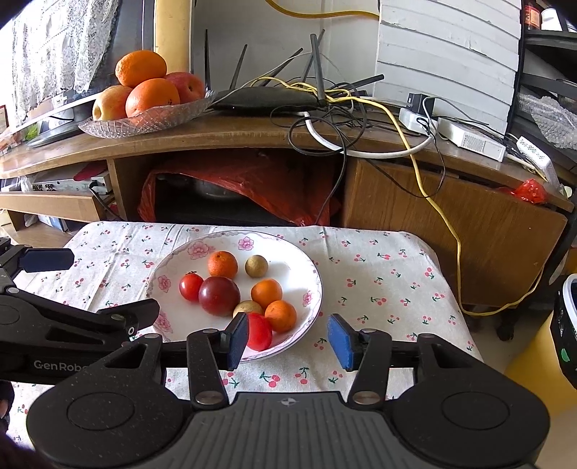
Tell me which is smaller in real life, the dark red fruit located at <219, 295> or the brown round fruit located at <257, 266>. brown round fruit
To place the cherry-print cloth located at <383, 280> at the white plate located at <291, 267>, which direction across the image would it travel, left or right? left
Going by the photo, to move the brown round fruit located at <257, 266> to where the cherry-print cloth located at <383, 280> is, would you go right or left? right
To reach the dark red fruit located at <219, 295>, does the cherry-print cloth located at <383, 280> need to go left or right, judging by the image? left
